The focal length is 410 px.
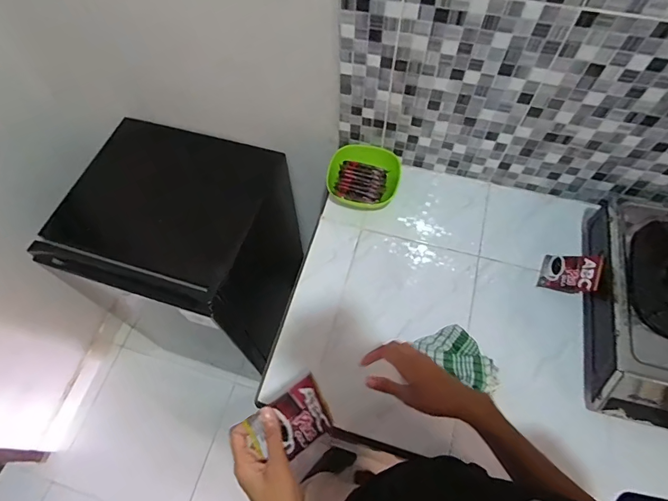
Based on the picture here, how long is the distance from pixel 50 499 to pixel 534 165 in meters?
1.74

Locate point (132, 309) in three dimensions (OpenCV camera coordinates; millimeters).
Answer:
(-713, 207, 1420)

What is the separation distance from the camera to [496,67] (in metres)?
0.69

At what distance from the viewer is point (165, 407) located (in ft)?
4.92

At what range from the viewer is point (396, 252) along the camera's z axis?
84.9cm

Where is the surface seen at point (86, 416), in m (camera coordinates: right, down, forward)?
(-0.889, 0.595, 1.436)

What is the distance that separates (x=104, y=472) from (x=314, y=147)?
1307mm

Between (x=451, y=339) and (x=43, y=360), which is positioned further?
(x=43, y=360)

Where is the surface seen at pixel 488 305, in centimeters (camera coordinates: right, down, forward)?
(29.9, 10.7, 81.0)

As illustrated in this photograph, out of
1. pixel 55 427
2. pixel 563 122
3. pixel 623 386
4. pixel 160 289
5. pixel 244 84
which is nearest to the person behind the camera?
pixel 623 386

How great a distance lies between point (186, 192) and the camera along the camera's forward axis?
0.93 m

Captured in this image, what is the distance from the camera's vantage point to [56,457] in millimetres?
1367

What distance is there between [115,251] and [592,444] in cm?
99.2

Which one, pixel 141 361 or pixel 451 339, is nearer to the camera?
pixel 451 339

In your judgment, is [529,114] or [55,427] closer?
[529,114]

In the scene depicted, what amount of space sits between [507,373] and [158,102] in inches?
41.54

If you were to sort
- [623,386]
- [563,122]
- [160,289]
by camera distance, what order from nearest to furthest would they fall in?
1. [623,386]
2. [563,122]
3. [160,289]

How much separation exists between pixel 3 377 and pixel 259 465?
4.258 feet

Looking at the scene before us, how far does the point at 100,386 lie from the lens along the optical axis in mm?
1489

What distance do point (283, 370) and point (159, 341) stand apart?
973mm

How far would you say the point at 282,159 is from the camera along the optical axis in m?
1.05

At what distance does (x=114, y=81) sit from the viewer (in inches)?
42.39

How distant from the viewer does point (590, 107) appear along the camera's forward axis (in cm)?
70.1
